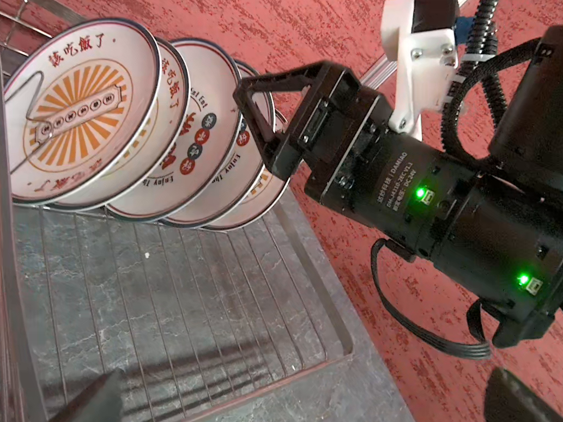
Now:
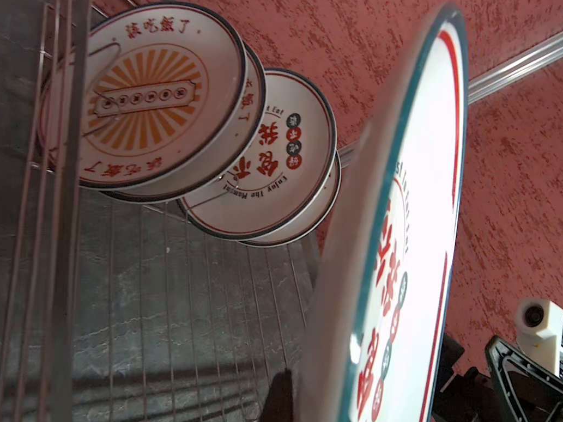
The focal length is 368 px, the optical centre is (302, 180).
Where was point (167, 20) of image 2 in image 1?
[84, 40]
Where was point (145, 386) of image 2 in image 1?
[146, 377]
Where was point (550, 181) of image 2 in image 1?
hidden
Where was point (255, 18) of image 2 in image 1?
[183, 24]
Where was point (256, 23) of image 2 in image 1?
[186, 28]
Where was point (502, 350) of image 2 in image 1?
moved
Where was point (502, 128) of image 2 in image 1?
hidden
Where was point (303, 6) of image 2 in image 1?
out of view
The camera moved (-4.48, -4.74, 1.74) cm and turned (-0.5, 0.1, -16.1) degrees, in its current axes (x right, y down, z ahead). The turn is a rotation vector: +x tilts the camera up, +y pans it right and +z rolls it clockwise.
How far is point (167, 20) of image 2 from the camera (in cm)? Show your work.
In image 1: (84, 40)
Lens distortion: small, but non-square pixels can throw off triangulation
Depth by eye ≈ 34.0 cm
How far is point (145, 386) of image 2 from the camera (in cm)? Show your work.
In image 1: (146, 377)
Lens distortion: small, but non-square pixels can throw off triangulation
Depth by eye ≈ 30.8 cm
